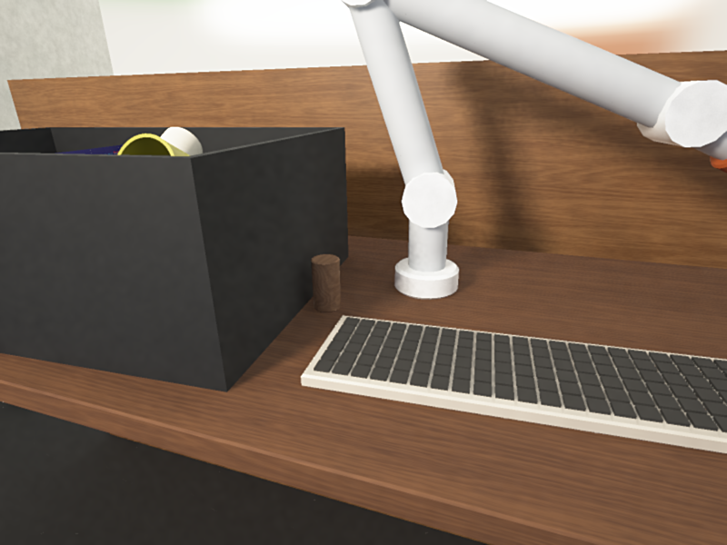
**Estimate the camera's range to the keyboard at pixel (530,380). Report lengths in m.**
0.400 m.

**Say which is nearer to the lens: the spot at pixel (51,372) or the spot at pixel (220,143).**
The spot at pixel (51,372).

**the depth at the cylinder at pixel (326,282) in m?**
0.555 m.

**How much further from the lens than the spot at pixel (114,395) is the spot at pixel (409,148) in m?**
0.134 m.

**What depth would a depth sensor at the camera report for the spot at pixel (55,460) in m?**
1.515 m.

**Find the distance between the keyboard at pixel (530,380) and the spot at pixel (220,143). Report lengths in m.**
0.624 m.

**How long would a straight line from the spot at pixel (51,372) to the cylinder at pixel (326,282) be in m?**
0.311 m.

